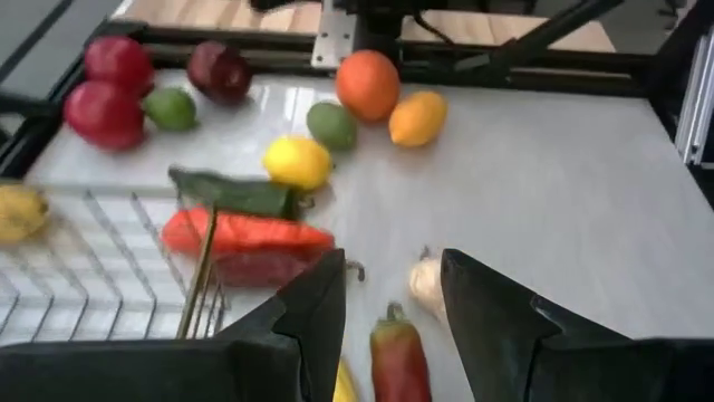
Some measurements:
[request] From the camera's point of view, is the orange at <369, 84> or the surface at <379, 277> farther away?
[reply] the orange at <369, 84>
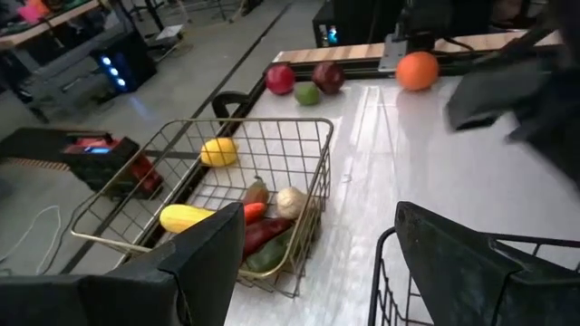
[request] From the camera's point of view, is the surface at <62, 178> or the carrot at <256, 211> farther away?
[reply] the surface at <62, 178>
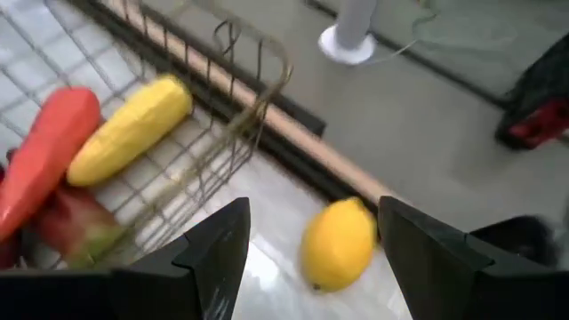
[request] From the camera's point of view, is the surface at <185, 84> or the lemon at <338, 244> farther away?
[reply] the surface at <185, 84>
